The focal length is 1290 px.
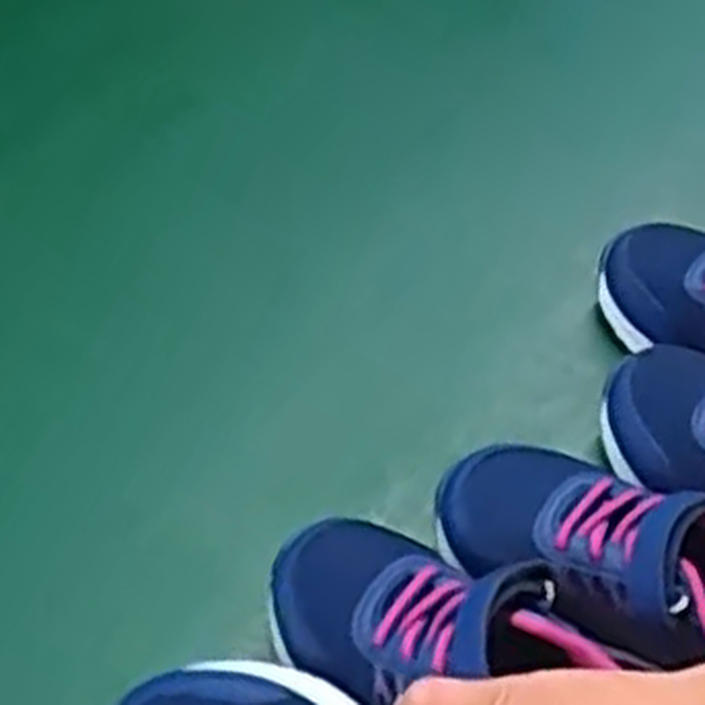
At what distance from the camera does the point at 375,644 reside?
467 millimetres

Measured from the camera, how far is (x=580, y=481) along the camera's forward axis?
50.2cm

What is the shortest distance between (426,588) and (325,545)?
51 millimetres

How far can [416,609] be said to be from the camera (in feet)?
1.540

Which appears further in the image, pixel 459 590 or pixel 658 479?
pixel 658 479

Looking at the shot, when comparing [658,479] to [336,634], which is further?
[658,479]

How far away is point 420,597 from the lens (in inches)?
18.60

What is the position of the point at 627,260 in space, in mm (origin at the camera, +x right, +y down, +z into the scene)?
(126, -42, 584)

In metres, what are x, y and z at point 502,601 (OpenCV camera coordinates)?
(0.051, 0.084, 0.446)

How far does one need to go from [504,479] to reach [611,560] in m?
0.058

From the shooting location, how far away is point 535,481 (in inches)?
20.10

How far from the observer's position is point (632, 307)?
585mm

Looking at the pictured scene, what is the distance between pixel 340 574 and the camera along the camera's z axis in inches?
19.68

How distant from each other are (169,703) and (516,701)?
0.135 m

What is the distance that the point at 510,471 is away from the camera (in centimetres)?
51.6

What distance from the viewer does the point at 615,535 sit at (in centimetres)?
48.2

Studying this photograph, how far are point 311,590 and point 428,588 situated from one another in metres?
0.046

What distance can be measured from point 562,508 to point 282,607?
0.363 ft

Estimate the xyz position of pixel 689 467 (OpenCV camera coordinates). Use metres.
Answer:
(0.136, 0.047, 0.517)

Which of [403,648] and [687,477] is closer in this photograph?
[403,648]

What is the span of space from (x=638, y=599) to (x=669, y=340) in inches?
5.78
